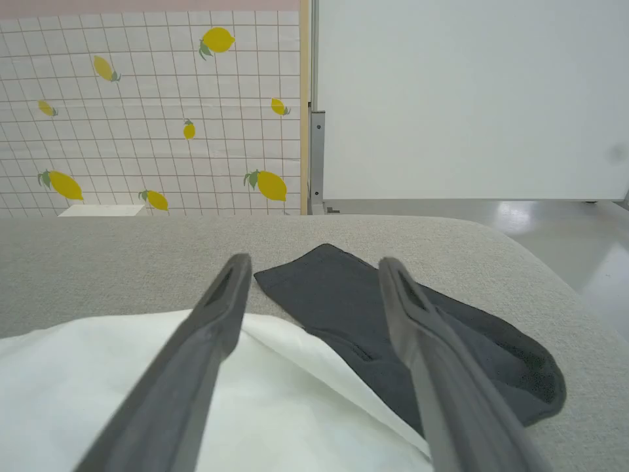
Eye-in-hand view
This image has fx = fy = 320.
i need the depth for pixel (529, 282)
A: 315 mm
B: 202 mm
A: 315 mm
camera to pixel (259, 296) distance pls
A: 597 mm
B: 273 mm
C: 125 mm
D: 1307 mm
B: 273 mm
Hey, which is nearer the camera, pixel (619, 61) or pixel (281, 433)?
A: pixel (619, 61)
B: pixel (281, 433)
B: pixel (281, 433)
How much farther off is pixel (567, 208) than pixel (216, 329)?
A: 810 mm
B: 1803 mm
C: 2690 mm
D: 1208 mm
D: 1208 mm
